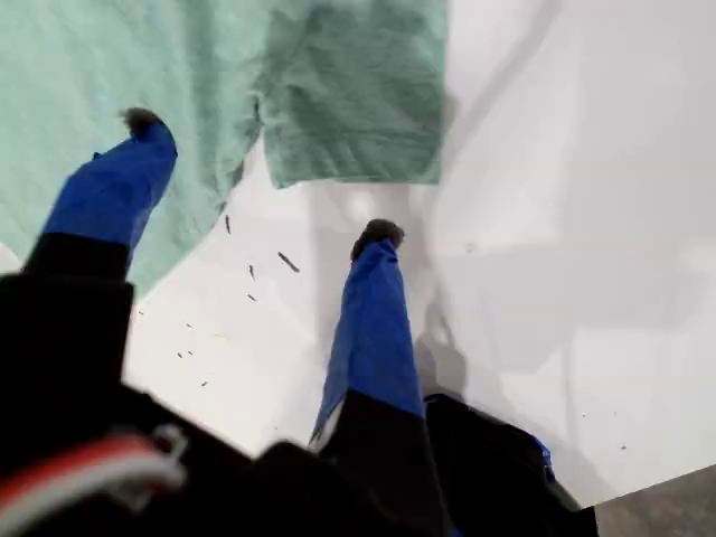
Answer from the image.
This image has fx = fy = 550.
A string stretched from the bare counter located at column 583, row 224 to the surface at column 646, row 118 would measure 0.046 meters.
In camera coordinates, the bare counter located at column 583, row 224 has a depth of 0.228 meters.
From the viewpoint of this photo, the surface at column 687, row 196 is 0.214 meters away.
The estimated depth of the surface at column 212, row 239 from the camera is 0.317 meters.
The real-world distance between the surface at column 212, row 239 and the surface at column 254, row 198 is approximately 0.041 meters.
